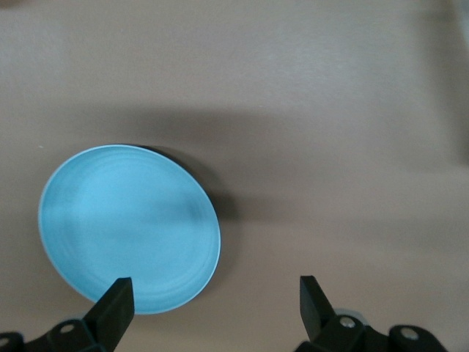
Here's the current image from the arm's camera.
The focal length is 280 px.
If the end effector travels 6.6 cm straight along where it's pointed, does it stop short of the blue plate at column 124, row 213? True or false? true
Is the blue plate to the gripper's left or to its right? left
